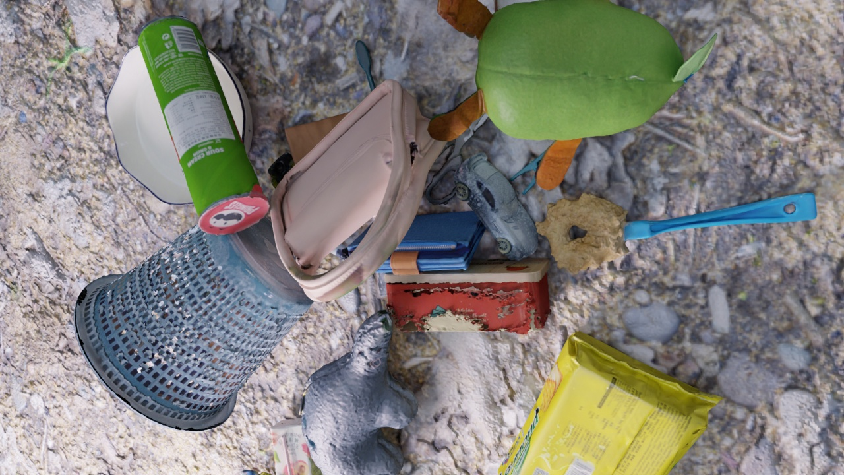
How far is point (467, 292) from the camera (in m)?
0.61
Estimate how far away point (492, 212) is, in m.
0.61
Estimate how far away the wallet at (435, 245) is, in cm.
64.9
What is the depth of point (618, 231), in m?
0.57
